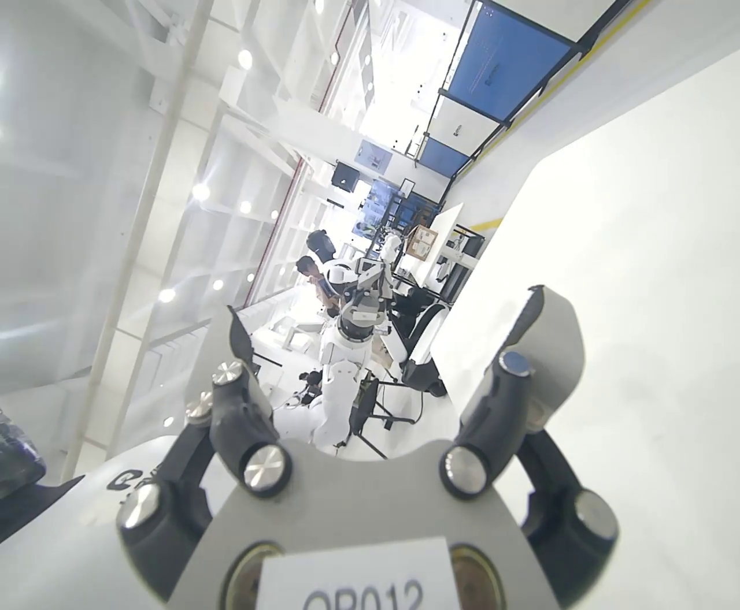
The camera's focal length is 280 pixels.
**Question:** Compared with the surface at [508, 294], is the surface at [368, 448] farther from the camera? Answer in JSON.
**Answer:** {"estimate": true}

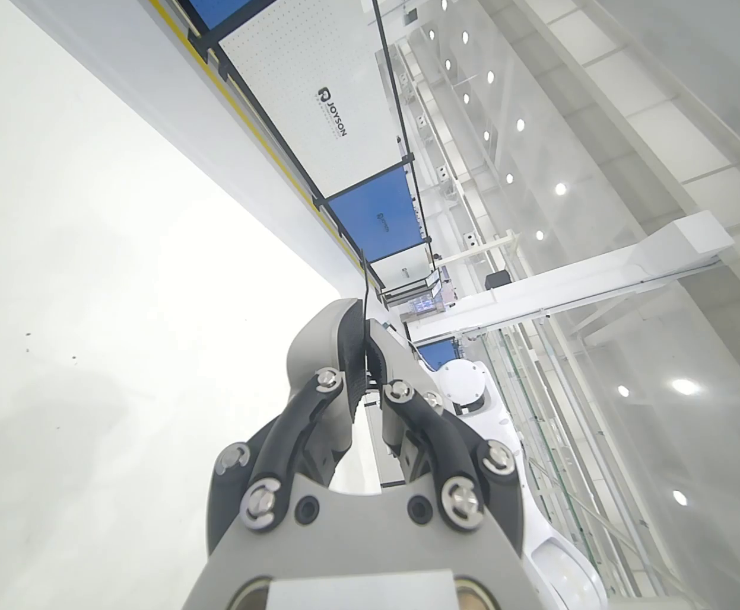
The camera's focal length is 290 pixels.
**Question:** Compared with the surface at [158, 591], is the surface at [361, 163] farther from the camera? Answer in JSON.
**Answer:** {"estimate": true}

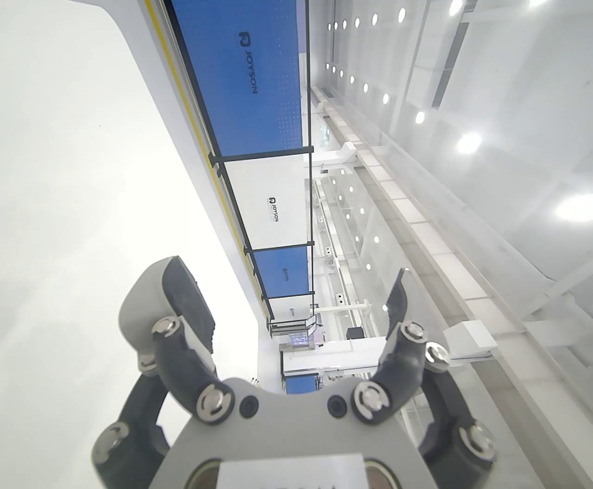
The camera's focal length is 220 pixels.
**Question:** Compared with the surface at [186, 207], is the surface at [365, 148] farther from the camera? Answer in JSON.
**Answer:** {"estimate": true}

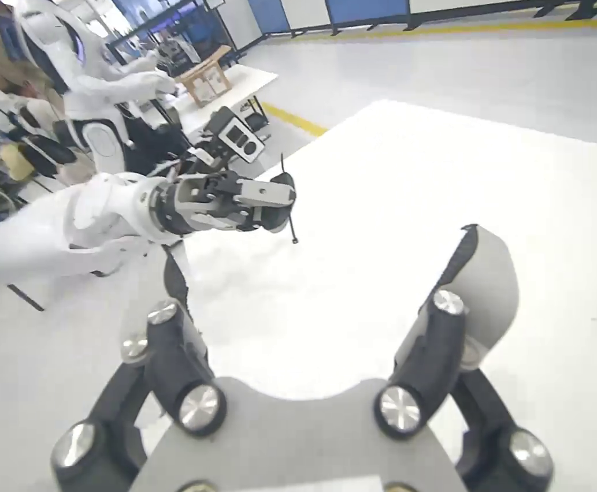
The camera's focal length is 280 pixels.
**Question:** Compared with the surface at [318, 155], is the surface at [522, 23] farther from the camera? Answer in JSON.
**Answer:** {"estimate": true}

